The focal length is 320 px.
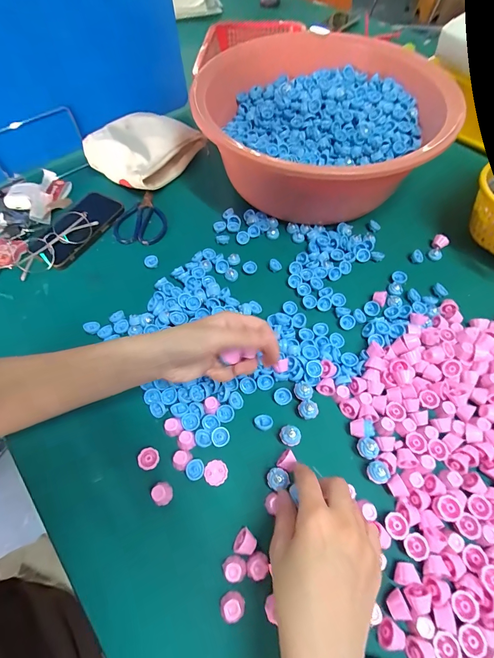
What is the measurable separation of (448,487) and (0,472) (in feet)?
4.016

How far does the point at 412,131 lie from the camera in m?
0.487

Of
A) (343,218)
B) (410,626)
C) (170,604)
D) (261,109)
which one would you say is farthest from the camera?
(261,109)

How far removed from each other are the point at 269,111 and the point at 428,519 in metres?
0.607

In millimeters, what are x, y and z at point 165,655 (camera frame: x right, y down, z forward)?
(-71, 284, 275)

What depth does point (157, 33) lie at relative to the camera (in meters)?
0.593

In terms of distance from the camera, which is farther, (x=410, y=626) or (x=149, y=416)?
(x=149, y=416)

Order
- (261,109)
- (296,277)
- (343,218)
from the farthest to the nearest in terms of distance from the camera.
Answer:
1. (261,109)
2. (343,218)
3. (296,277)

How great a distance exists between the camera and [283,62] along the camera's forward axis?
56.0 centimetres

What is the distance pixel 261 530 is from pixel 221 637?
0.085 m

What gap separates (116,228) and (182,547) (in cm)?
44.5

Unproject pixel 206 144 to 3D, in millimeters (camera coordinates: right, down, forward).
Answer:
(-72, -334, 572)

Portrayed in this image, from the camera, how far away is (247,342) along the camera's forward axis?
27.8 centimetres

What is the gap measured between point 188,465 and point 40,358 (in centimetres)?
17.8

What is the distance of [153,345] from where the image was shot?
0.918 ft

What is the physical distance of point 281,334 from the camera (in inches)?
15.37

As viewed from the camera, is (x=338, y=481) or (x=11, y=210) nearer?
(x=338, y=481)

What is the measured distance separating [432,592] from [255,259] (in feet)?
1.332

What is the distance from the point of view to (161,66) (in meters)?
0.646

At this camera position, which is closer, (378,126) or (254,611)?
(254,611)

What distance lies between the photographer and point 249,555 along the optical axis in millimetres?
286

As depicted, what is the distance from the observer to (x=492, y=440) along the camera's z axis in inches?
12.80

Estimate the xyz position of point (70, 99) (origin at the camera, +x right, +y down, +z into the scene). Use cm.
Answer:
(-36.9, -48.2, 66.4)
